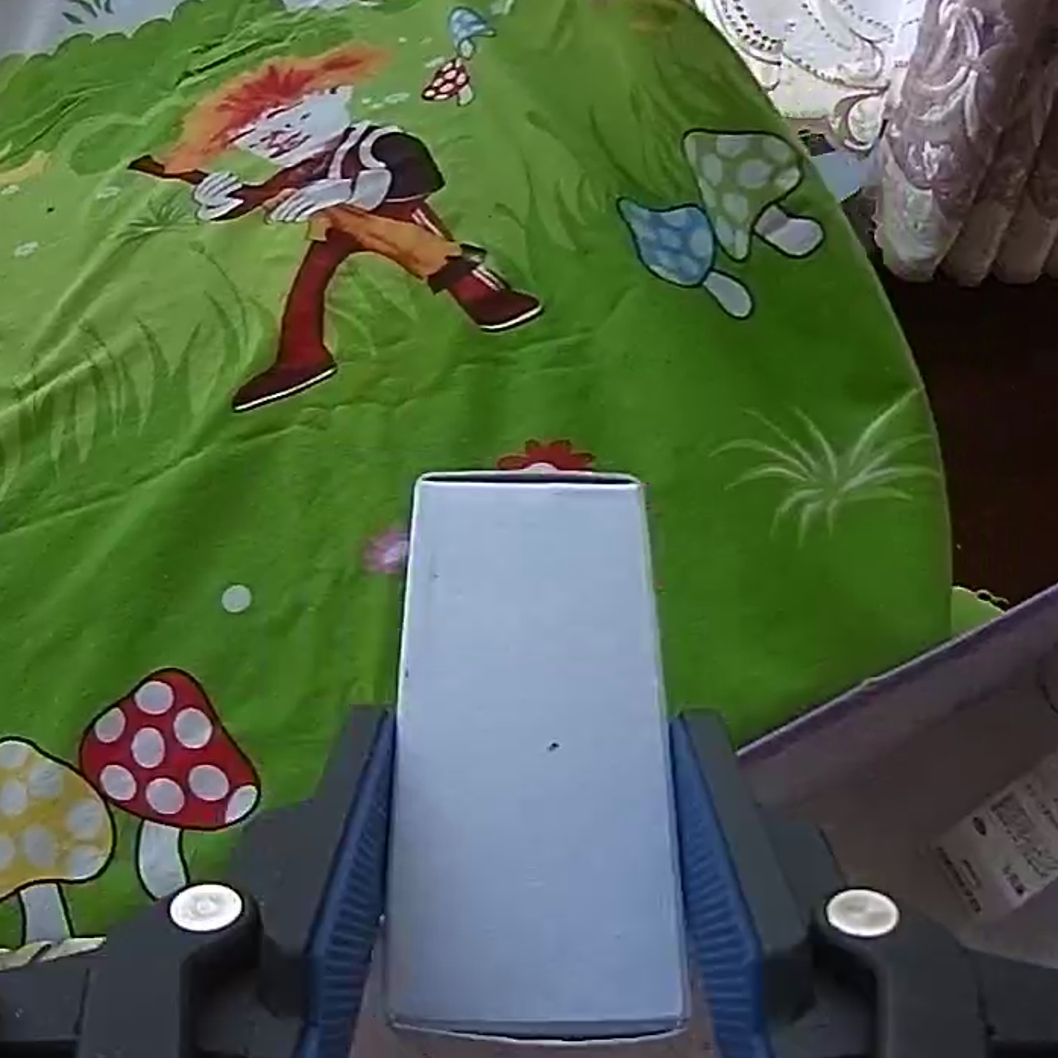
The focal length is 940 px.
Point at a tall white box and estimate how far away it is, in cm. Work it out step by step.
Location: (536, 746)
Opposite edges: (398, 756), (670, 756)
Apparent size = 670 - 398 = 272 px
True size ~ 3.4 cm
Distance = focal length * true size / apparent size = 940 * 3.4 / 272 = 11.8 cm
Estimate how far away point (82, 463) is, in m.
0.331
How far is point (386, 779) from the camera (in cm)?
10.8
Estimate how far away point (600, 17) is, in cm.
35.6
